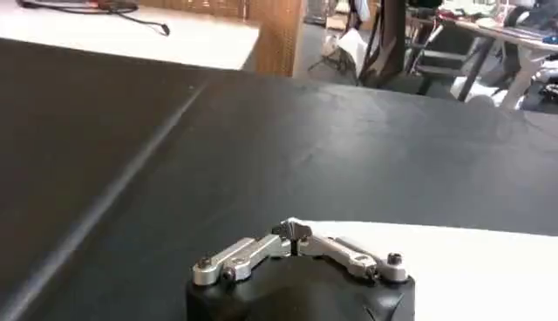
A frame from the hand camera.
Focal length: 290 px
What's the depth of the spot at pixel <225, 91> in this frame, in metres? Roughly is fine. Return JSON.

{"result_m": 0.47}

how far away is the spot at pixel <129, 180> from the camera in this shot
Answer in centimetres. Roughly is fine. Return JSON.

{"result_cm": 27}

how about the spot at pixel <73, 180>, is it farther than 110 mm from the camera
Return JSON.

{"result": true}

